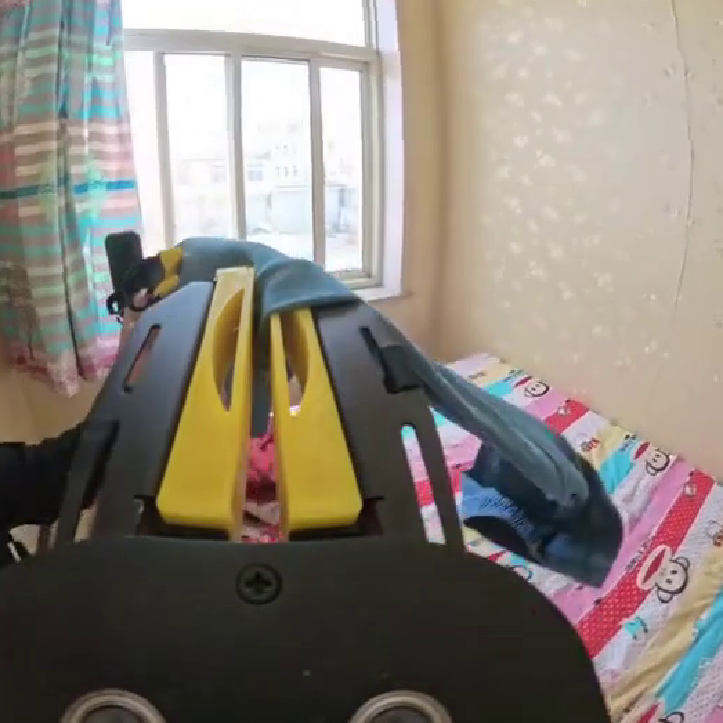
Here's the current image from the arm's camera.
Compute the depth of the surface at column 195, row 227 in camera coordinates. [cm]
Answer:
Roughly 186.4 centimeters.
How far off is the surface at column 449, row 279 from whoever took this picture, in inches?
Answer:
The depth is 104.4 inches.
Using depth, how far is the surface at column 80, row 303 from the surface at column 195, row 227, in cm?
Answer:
That's roughly 78.3 centimeters.
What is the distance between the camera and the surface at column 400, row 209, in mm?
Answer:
2367 millimeters from the camera.
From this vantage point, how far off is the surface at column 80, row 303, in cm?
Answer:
Its depth is about 134.9 centimeters.
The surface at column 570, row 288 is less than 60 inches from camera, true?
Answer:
No
